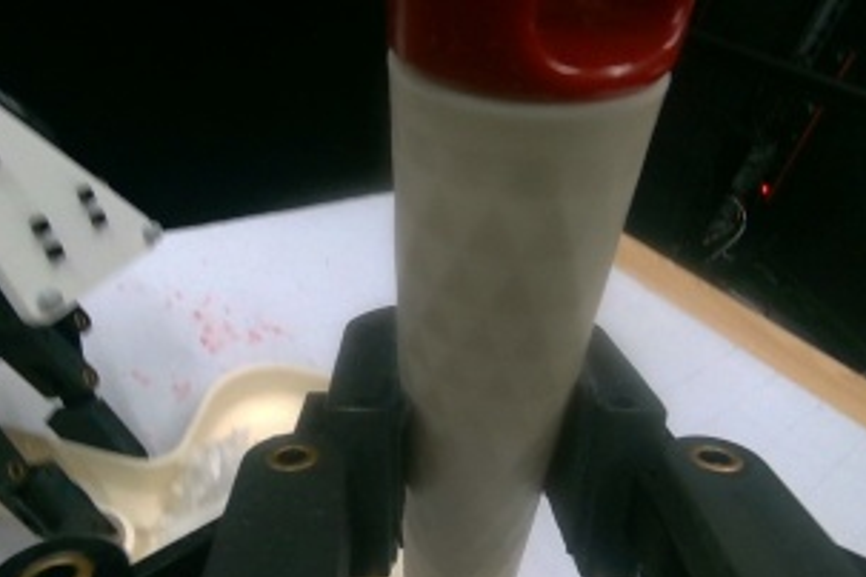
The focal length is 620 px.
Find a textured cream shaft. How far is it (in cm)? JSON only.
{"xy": [515, 172], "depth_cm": 5.7}
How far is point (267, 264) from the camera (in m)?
0.406
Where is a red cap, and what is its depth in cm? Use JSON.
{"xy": [507, 49], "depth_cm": 5.1}
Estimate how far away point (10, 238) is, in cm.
14.7
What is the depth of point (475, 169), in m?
0.058
